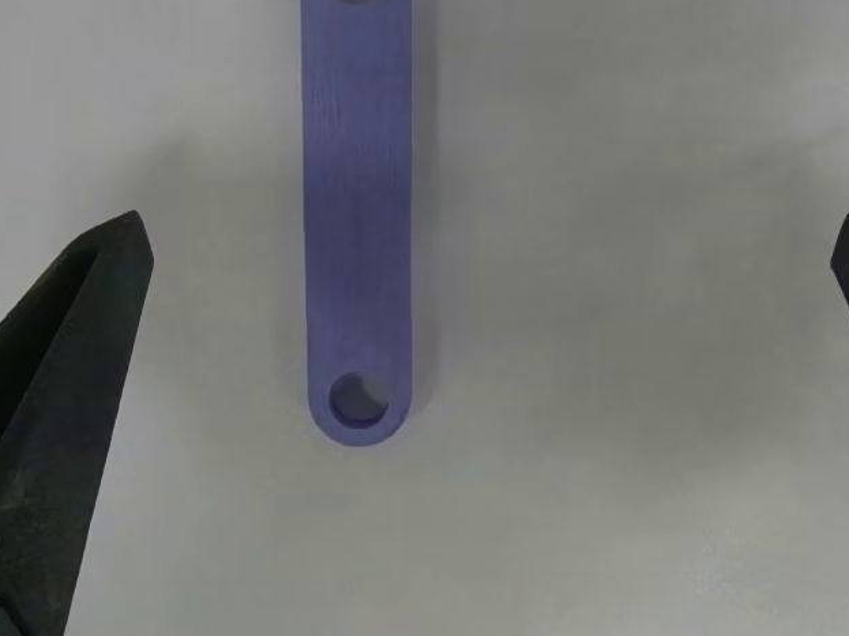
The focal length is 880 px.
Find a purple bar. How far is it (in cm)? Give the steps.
Location: (359, 184)
Edges: (302, 184), (410, 183)
Apparent size = sqrt((410 - 302)^2 + (184 - 183)^2) = 108 px
Real size: about 1.8 cm
Distance from the camera = focal length * real size / apparent size = 880 * 1.8 / 108 = 14.7 cm
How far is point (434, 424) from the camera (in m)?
0.161
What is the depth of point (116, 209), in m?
0.158
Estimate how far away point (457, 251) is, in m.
0.158
